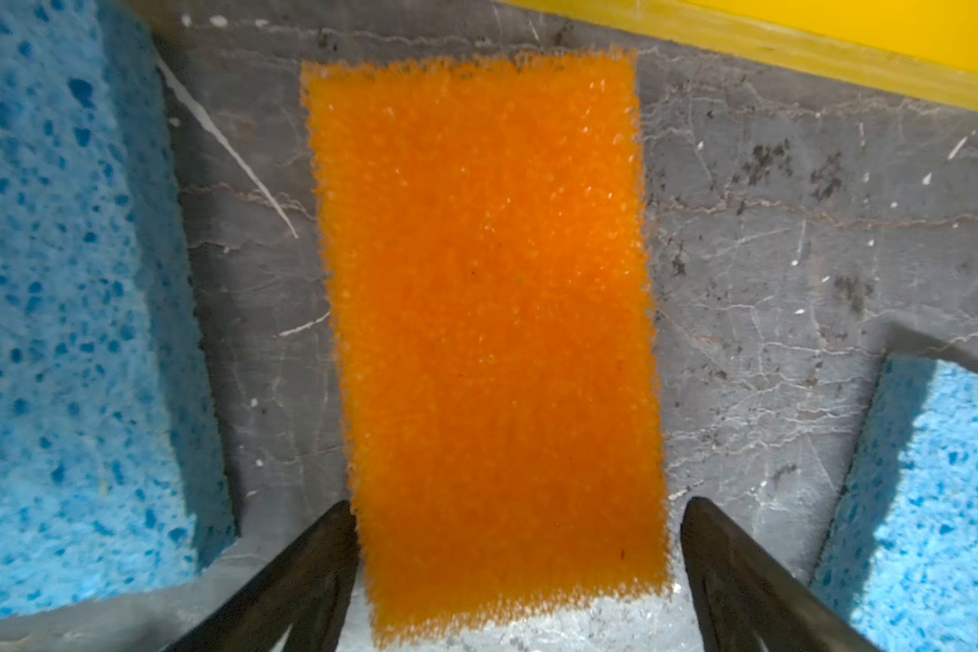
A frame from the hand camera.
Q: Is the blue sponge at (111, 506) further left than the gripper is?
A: yes
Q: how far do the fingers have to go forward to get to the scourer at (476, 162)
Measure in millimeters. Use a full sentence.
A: The gripper's remaining advance to be level with the scourer at (476, 162) is 21 millimeters.
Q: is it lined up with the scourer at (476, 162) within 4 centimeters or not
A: no
